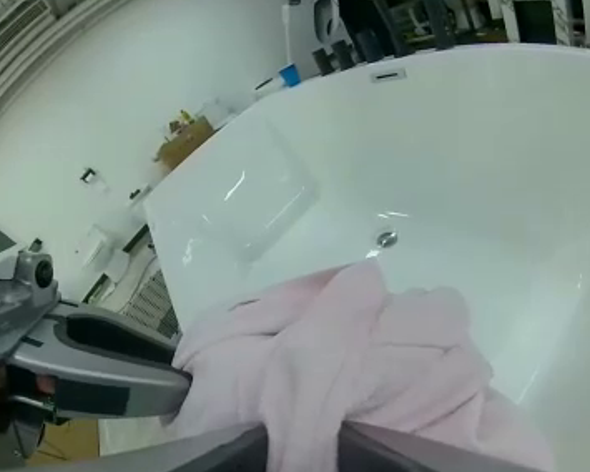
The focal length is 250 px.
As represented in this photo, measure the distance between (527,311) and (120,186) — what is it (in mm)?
3819

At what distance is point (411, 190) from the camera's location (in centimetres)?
72.6

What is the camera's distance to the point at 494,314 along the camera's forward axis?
44.6 cm

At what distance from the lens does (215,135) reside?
1102 millimetres

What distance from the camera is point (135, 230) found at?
10.385 feet

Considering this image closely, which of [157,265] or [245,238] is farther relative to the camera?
[157,265]

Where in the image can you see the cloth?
[356,343]

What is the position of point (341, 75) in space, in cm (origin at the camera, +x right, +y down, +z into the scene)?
(13.0, -48.2, 71.1)

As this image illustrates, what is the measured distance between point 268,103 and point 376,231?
756mm

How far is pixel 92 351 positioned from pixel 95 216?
12.081ft

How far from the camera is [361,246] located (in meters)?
0.822

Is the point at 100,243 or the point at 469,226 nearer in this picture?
the point at 469,226

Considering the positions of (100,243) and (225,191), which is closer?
(225,191)

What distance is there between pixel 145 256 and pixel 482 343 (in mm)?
2969

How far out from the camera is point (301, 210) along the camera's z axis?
3.758 ft

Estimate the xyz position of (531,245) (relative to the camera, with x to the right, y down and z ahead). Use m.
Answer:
(0.554, -0.011, 0.461)

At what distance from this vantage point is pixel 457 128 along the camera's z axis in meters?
0.519

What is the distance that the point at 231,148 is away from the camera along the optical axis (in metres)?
1.108
